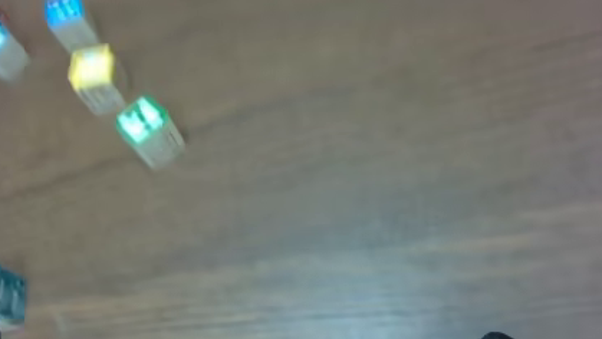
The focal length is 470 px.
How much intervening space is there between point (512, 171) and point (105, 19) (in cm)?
34.8

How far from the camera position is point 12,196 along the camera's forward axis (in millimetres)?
317

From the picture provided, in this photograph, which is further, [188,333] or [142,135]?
[142,135]

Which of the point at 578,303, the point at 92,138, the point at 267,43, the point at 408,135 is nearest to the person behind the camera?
the point at 578,303

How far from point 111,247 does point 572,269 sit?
258 millimetres

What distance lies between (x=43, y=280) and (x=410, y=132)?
0.820ft

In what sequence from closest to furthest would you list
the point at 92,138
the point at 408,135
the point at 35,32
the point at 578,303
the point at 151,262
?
1. the point at 578,303
2. the point at 151,262
3. the point at 408,135
4. the point at 92,138
5. the point at 35,32

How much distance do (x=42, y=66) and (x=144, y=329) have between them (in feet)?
0.86

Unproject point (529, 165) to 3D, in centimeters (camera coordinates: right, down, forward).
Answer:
(12.8, -0.2, 27.7)

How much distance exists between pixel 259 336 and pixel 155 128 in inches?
5.61

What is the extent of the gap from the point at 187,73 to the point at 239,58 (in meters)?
0.04

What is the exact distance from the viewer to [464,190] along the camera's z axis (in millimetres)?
274

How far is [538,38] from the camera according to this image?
0.32 metres

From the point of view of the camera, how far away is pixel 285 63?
0.34 meters

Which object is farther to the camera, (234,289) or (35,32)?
(35,32)

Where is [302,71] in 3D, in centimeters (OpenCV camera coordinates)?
(0.0, -7.0, 33.9)

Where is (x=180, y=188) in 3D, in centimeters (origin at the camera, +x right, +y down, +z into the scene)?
(-8.0, 1.3, 30.1)

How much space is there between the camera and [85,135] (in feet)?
1.10

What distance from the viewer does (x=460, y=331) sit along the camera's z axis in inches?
9.28

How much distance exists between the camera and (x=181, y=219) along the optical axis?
289 mm

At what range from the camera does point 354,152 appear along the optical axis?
11.68 inches

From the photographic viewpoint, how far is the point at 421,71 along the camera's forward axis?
12.74 inches
